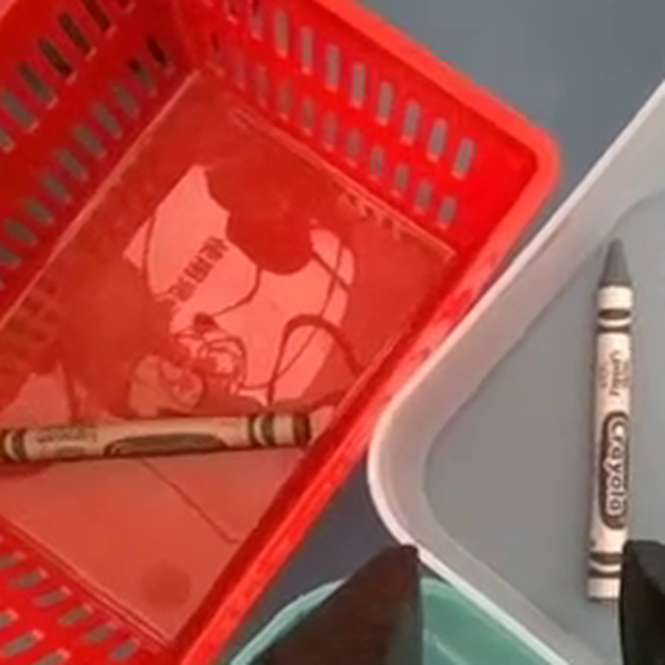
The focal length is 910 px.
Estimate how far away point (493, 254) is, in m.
0.17
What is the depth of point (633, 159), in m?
0.19
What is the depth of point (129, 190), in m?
0.23
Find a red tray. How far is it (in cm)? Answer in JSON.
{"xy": [179, 212], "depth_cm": 23.0}
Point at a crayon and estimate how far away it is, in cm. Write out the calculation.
Position in the image: (613, 371)
Edges: (606, 600), (618, 241)
Apparent size = √((618 - 606)² + (600 - 241)²) = 359 px
True size ≈ 8.9 cm
Distance from the camera = focal length · true size / apparent size = 910 · 8.9 / 359 = 22.6 cm
